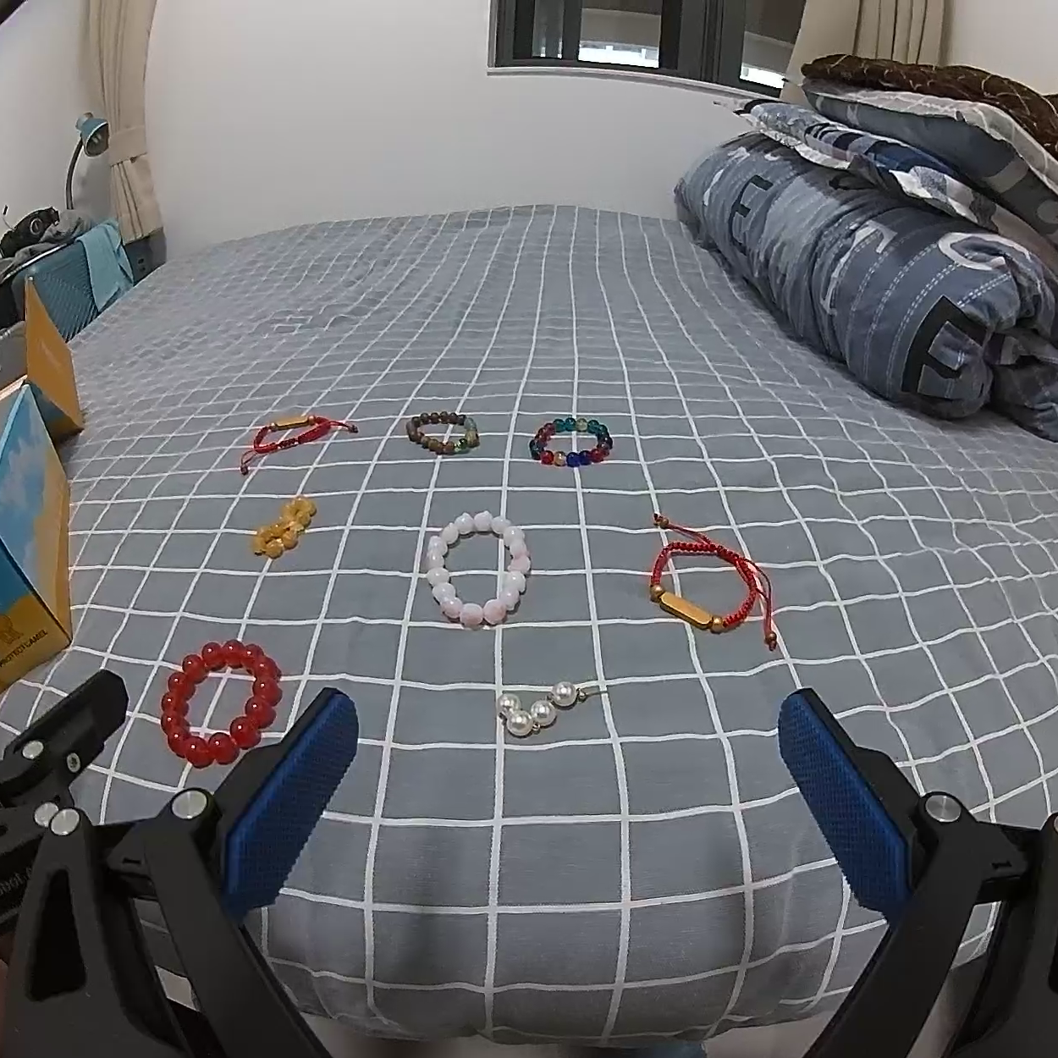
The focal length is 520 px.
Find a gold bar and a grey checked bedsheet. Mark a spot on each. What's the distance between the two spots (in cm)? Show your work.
Gold bar: at (669, 601), depth ~ 27.6 cm
Grey checked bedsheet: at (989, 597), depth ~ 27.2 cm
Gap across the image ~ 23.2 cm
Depth gap = 27.6 - 27.2 = 0.4 cm
Distance = sqrt(gap across the image**2 + depth gap**2) = sqrt(23.2**2 + 0.4**2) = 23.2 cm
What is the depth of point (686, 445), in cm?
39.5
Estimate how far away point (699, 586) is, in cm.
29.0
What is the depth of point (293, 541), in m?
0.29
